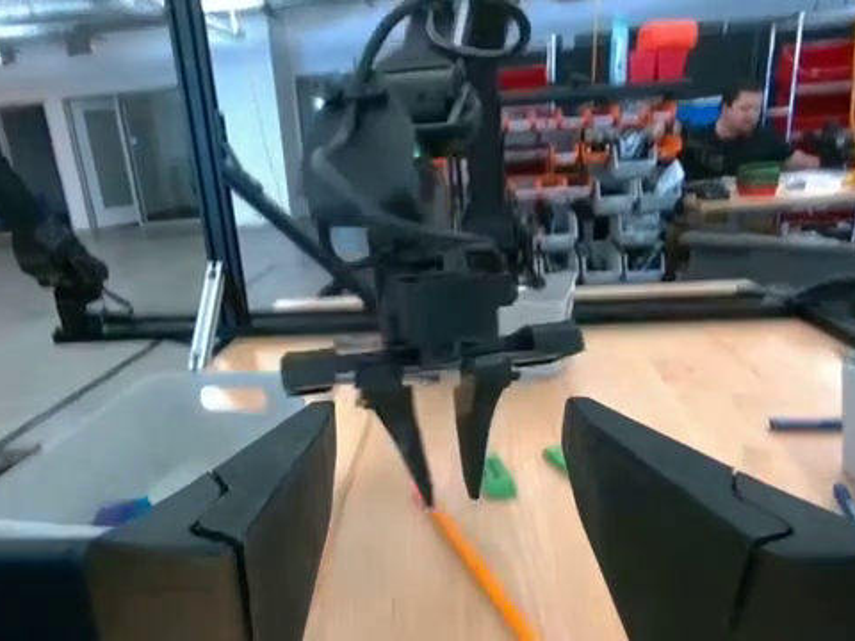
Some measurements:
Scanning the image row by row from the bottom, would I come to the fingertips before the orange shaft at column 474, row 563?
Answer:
No.
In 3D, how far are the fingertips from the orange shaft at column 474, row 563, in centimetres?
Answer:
I estimate 26.6 centimetres.
